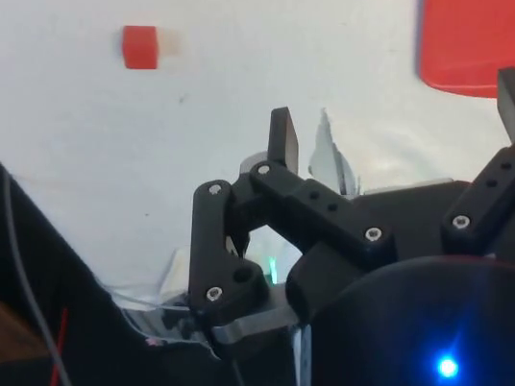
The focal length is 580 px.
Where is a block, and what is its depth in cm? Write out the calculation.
Position in the image: (139, 39)
Edges: (140, 26), (140, 68)
Size in pixels = 68 - 26 = 42 px
True size ~ 3.9 cm
Distance = focal length * true size / size in pixels = 580 * 3.9 / 42 = 53.9 cm
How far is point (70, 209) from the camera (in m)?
0.754
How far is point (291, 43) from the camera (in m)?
0.587
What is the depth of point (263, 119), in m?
0.666
